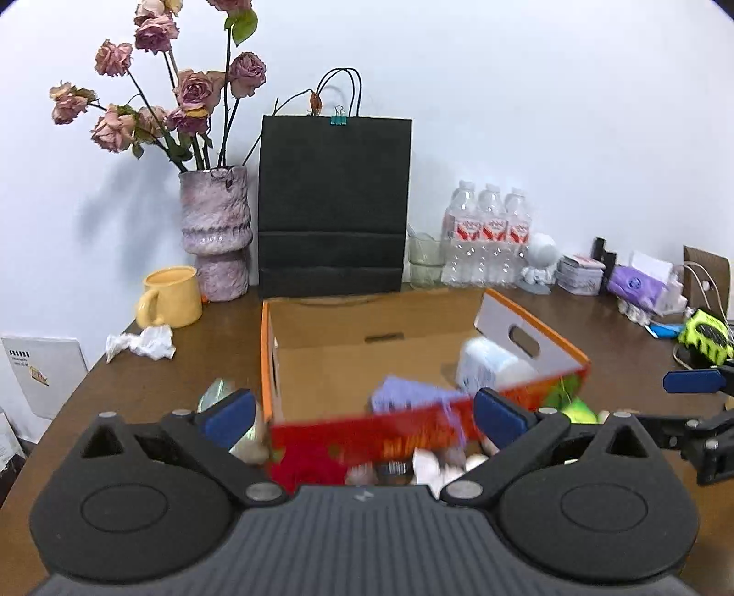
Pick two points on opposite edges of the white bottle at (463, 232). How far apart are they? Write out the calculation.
True size ≈ 7.7 cm
Opposite edges: (442, 231), (479, 234)
Size in pixels = √((479 − 442)² + (234 − 231)²) = 37 px
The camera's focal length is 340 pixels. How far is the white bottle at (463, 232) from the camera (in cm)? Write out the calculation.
Depth = focal length × true size / size in pixels = 340 × 7.7 / 37 = 70.8 cm
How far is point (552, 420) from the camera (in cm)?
8.5
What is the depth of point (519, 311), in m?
0.434
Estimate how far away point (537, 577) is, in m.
0.034
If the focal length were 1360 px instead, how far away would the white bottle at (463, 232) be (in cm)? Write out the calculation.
Depth = focal length × true size / size in pixels = 1360 × 7.7 / 37 = 283.0 cm
